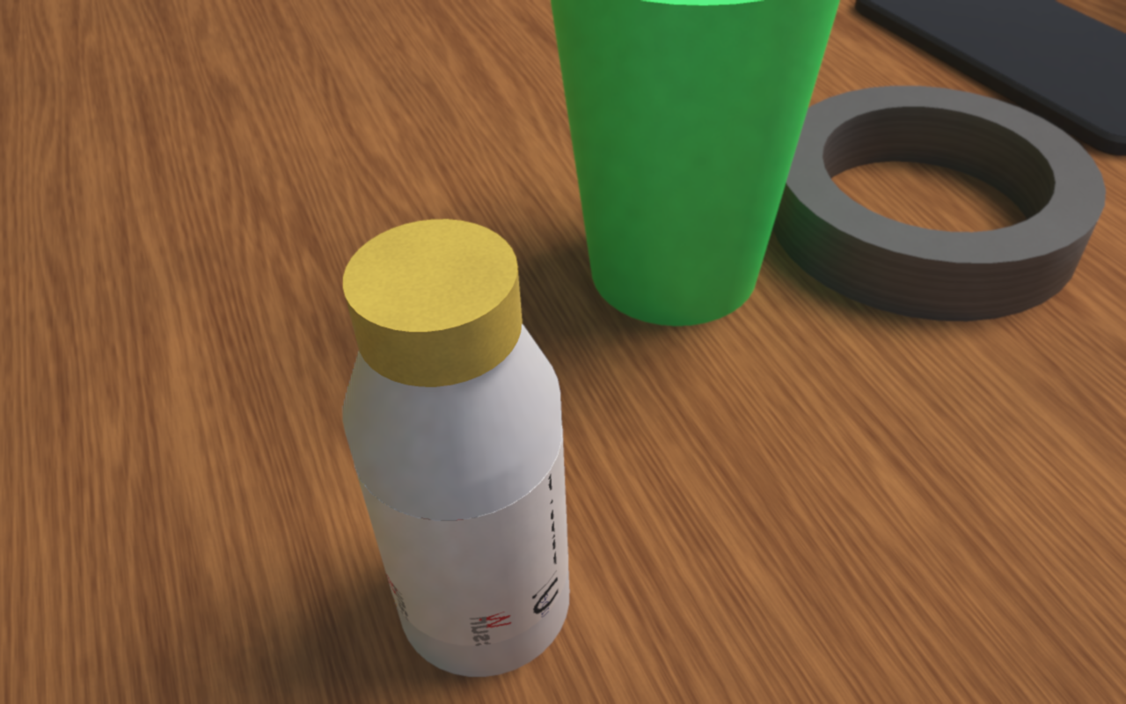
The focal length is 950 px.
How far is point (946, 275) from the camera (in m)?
0.29
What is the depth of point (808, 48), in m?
0.24
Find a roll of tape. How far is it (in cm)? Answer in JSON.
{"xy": [935, 259], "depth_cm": 28.8}
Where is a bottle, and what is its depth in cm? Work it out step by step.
Position in the image: (457, 445)
Endpoints: (352, 454), (562, 441)
Apparent size = √((562 − 352)² + (454 − 441)²) = 210 px
True size ≈ 4.0 cm
Distance = focal length × true size / apparent size = 950 × 4.0 / 210 = 18.1 cm
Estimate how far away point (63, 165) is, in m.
0.38
